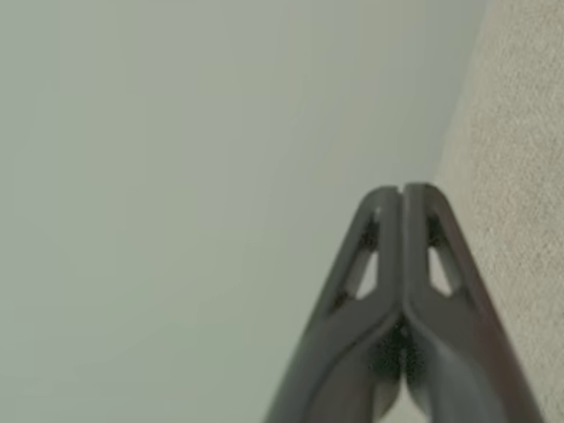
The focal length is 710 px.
Q: Check whether the distance from the camera to point 179,117 is below 100 cm.
A: yes
Q: Which sits in front relative to the camera, point 269,225 or point 489,145?
A: point 489,145
Q: Depth reading at point 242,413, in cm?
A: 106.7
Q: what depth is point 556,75 at
[cm]
A: 28.1
Q: How far from the camera would you say point 96,255 is, in cm?
A: 86.8
Q: Let me know the depth of point 176,339. [cm]
A: 96.3
